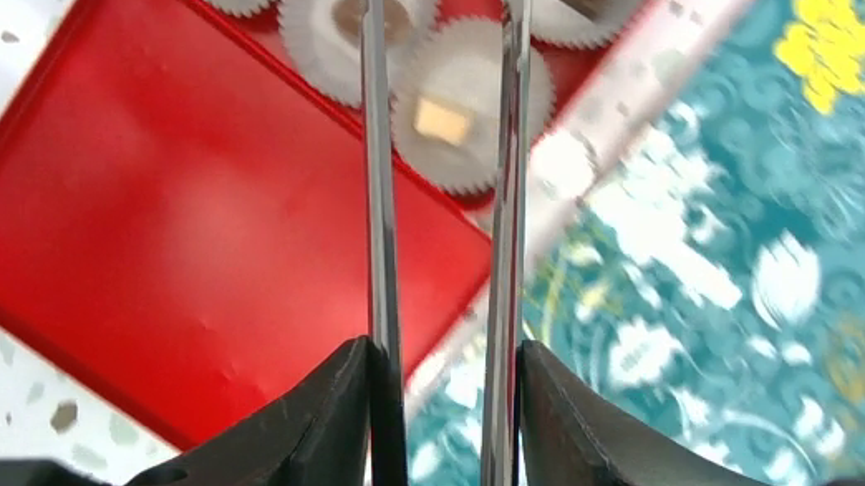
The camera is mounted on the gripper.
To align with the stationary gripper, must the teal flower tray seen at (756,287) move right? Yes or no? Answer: No.
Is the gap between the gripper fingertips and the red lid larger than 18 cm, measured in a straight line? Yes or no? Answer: Yes.
